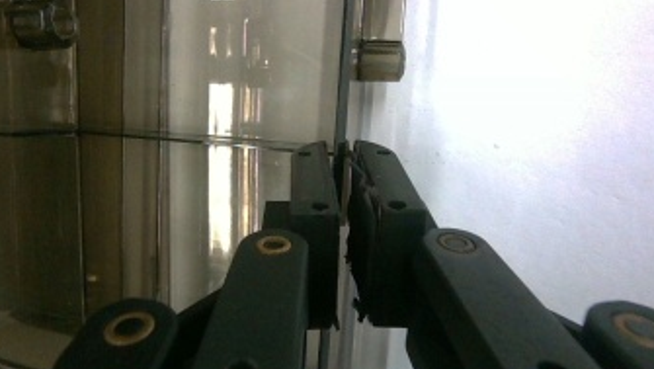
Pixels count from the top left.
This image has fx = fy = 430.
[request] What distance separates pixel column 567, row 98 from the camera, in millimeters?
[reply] The camera sees pixel column 567, row 98 at a depth of 112 millimeters.
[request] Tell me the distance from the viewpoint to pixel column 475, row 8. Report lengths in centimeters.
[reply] The estimated depth of pixel column 475, row 8 from the camera is 11.2 centimeters.
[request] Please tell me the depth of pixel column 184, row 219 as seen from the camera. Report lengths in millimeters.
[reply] The z-distance from the camera to pixel column 184, row 219 is 134 millimeters.
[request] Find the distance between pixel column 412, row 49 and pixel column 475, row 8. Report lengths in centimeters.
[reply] From pixel column 412, row 49 to pixel column 475, row 8 it is 1.9 centimeters.
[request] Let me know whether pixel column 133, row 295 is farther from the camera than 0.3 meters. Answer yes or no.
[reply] no
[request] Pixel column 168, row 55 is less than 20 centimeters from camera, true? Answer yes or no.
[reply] yes
